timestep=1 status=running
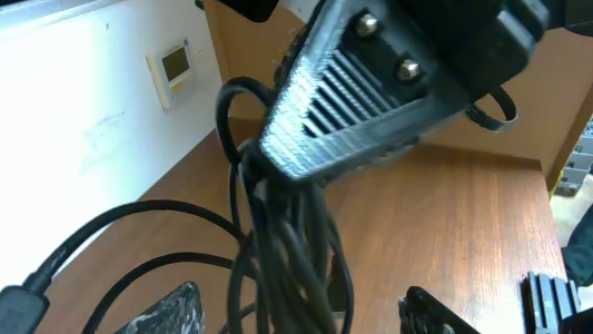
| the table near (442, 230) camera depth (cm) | 63.8 |
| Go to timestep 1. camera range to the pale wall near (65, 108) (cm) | 60.5 |
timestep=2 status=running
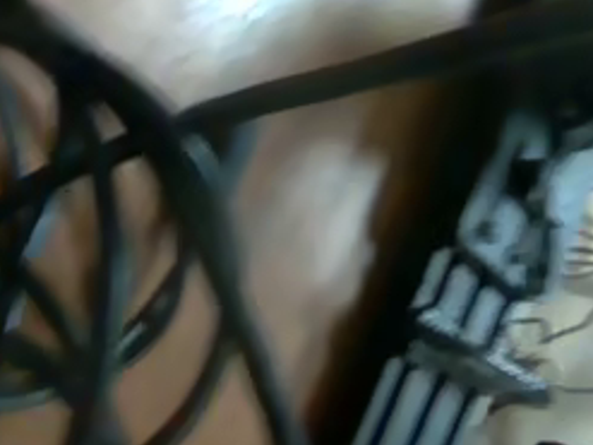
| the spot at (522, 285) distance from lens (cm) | 33.8 |
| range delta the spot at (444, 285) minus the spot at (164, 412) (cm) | 5.1 |
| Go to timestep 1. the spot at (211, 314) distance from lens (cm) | 54.1 |
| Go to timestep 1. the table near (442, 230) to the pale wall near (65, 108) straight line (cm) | 67.7 |
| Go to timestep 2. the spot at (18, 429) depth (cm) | 23.5 |
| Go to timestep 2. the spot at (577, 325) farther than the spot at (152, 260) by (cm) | 132.3 |
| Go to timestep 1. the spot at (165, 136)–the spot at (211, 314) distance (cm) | 44.3 |
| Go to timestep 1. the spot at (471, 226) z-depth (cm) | 64.2 |
